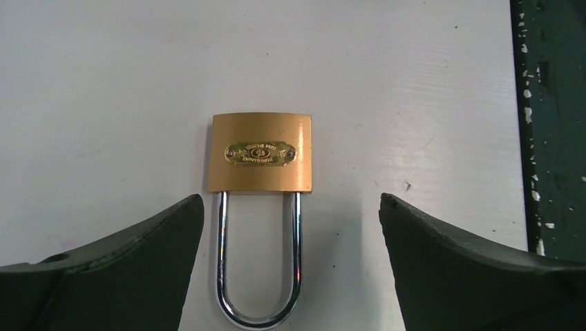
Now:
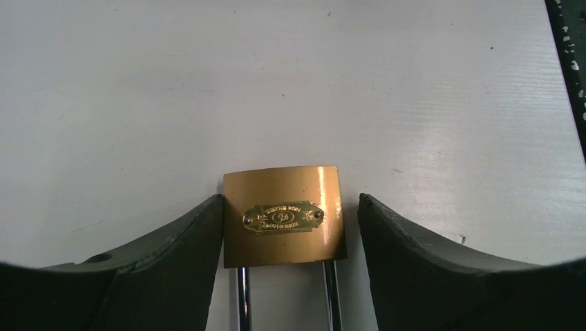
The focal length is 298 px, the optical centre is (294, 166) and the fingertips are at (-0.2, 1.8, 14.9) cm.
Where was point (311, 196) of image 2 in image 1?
[286, 138]
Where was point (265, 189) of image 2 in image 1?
[247, 129]
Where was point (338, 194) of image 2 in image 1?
[310, 139]
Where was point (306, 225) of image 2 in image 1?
[279, 161]
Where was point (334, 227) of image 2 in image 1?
[304, 165]
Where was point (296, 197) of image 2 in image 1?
[273, 138]
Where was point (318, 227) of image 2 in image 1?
[289, 163]
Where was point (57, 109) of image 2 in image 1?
[64, 51]
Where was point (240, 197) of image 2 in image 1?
[225, 135]
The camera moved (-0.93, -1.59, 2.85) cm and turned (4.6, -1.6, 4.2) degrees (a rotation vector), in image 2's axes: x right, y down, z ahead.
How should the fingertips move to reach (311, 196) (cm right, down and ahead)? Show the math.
Same point in image 1: (286, 138)
Lens distortion: small
Corrected for the turn = (286, 138) rotated by (-4.6, 1.6, -4.2) degrees = (293, 162)
Parallax in y = 162 - 196 = -34 px
Pixels from centre = 162 - 166 = -4 px
Depth = (focal length * move down - pixels from centre * move ahead) / parallax = (298 * (-1.59) - (-4) * 2.85) / (-34) = (-473.82 - (-11.4)) / (-34) = -462.42 / (-34) = 13.6 cm
Right of the camera = (x - centre x) * depth / focal length = (311 - 294) * 13.6 / 298 = 0.8 cm
Down from the camera = (y - centre y) * depth / focal length = (196 - 166) * 13.6 / 298 = 1.4 cm
Offset = (right, down, depth) - fingertips = (0.8, 1.4, 13.6) - (-0.2, 1.8, 14.9) = (1.0, -0.4, -1.3) cm
Would the fingertips close on that exact spot? maybe
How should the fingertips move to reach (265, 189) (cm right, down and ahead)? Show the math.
Same point in image 1: (247, 129)
Lens distortion: small
Corrected for the turn = (247, 129) rotated by (-4.6, 1.6, -4.2) degrees = (254, 156)
Parallax in y = 156 - 189 = -33 px
Pixels from centre = 156 - 166 = -10 px
Depth = (focal length * move down - pixels from centre * move ahead) / parallax = (298 * (-1.59) - (-10) * 2.85) / (-33) = (-473.82 - (-28.5)) / (-33) = -445.32 / (-33) = 13.5 cm
Right of the camera = (x - centre x) * depth / focal length = (265 - 294) * 13.5 / 298 = -1.3 cm
Down from the camera = (y - centre y) * depth / focal length = (189 - 166) * 13.5 / 298 = 1.0 cm
Offset = (right, down, depth) - fingertips = (-1.3, 1.0, 13.5) - (-0.2, 1.8, 14.9) = (-1.1, -0.8, -1.4) cm
Would the fingertips close on that exact spot? maybe
